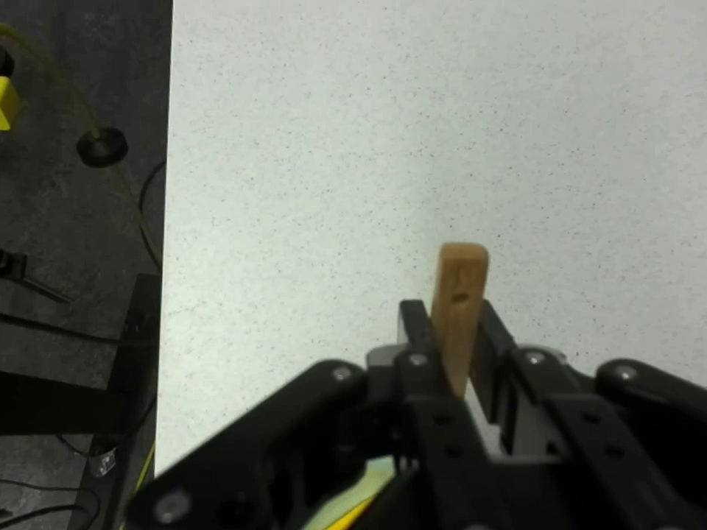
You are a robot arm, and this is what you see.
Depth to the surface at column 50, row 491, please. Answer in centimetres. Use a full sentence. Along the camera's viewing axis, the surface at column 50, row 491 is 105.5 centimetres out.
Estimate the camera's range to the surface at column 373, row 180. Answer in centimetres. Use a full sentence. The depth of the surface at column 373, row 180 is 44.3 centimetres.
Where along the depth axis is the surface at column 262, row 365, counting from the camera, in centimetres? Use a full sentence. The depth of the surface at column 262, row 365 is 39.0 centimetres.
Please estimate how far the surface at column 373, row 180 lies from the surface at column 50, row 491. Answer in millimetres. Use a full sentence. Taking depth into account, the surface at column 373, row 180 and the surface at column 50, row 491 are 1010 millimetres apart.
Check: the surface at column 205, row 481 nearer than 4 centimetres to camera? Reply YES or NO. NO.
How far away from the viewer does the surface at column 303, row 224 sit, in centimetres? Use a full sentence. The distance between the lens and the surface at column 303, row 224 is 42.7 centimetres.
